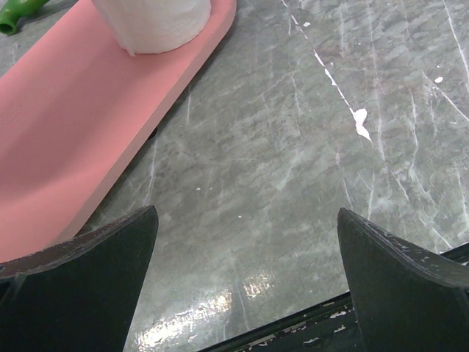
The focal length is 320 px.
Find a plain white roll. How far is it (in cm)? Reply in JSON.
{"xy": [154, 25], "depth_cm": 27.6}
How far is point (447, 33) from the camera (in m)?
0.304
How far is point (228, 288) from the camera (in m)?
0.233
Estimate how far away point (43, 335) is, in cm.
7.2
